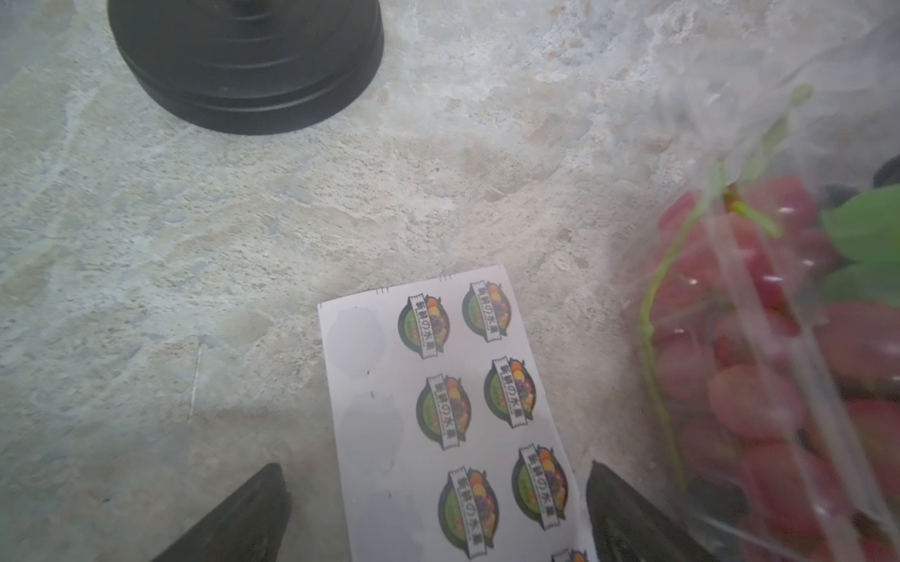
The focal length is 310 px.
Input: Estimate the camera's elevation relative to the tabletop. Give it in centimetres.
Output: 11.4 centimetres
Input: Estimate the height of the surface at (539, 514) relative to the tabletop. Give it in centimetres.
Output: 0.0 centimetres
